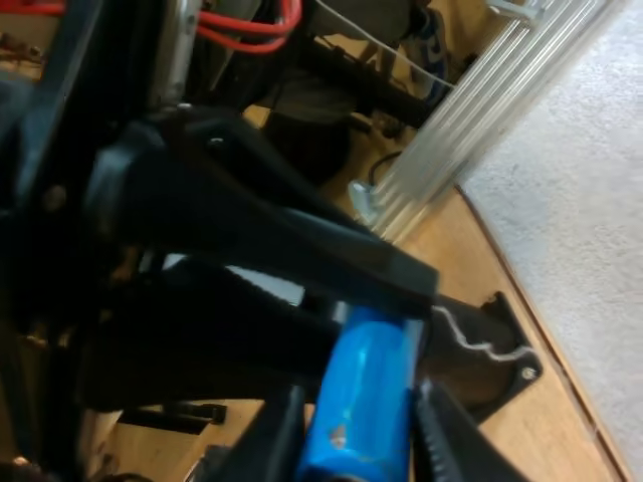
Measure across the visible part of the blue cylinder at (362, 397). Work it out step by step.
Real span ≈ 1.5 cm
Endpoints: (319, 393), (409, 403)
Span in pixels = √((409 − 319)² + (403 − 393)²) = 91 px
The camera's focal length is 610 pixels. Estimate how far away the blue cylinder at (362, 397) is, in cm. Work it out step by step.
Distance = focal length × real span / span in pixels = 610 × 1.5 / 91 = 10.1 cm
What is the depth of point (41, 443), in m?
0.159
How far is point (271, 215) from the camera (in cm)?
13.0
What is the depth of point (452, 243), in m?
0.526
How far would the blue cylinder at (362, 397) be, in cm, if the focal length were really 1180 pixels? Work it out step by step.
Distance = focal length × real span / span in pixels = 1180 × 1.5 / 91 = 19.5 cm
